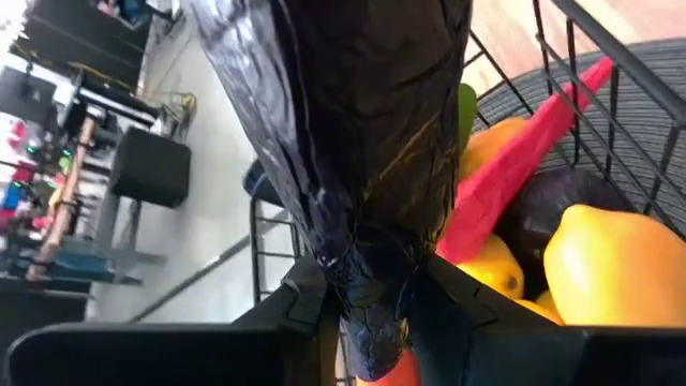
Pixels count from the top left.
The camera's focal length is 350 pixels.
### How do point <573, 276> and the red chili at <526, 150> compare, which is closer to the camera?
point <573, 276>

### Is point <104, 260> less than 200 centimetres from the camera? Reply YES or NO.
NO

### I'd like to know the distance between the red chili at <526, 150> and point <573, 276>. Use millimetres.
68 millimetres

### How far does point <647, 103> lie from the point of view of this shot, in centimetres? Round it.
20 centimetres

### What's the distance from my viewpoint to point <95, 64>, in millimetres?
3960 millimetres

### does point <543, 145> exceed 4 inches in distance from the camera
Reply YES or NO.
YES

